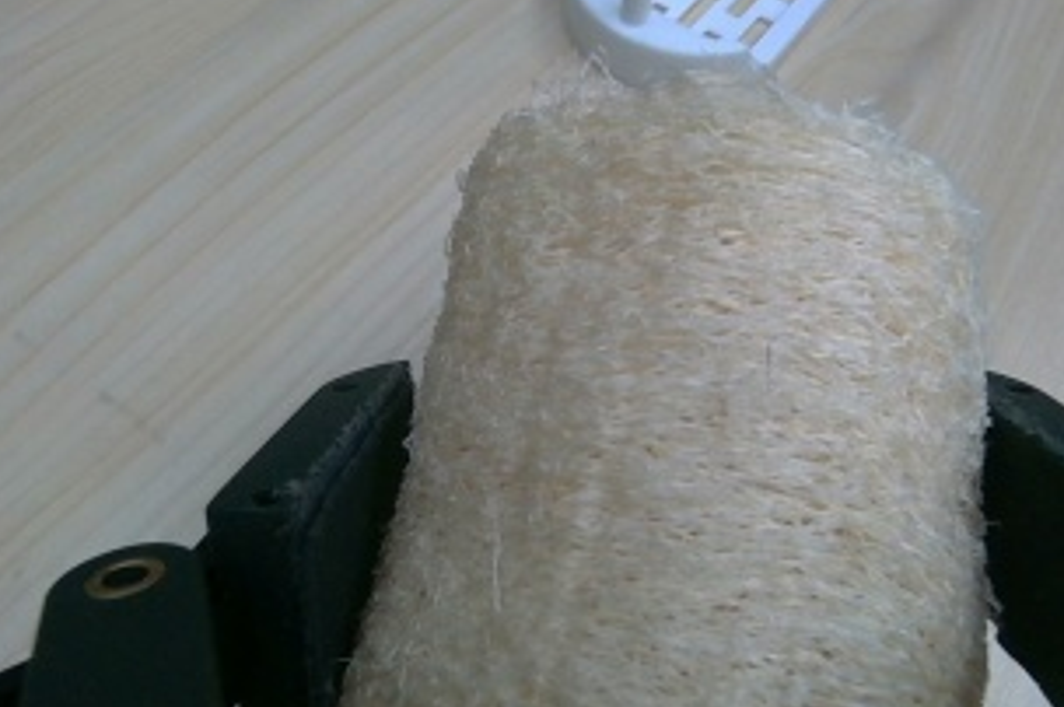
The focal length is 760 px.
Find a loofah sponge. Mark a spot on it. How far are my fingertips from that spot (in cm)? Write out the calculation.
Where the fingertips would meet: pixel (667, 414), depth ~ 11.4 cm
Loofah sponge: pixel (701, 453), depth ~ 6.2 cm
Forward = object depth - fingertip depth = 6.2 - 11.4 = -5.2 cm
Right of the fingertips ~ -0.1 cm
Down from the fingertips ~ 0.0 cm
Distance = sqrt(forward**2 + right**2 + down**2) = sqrt((-5.2)**2 + (-0.1)**2 + 0.0**2) = 5.2 cm
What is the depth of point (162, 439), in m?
0.158
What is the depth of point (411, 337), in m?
0.173
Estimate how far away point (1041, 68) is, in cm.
23.0
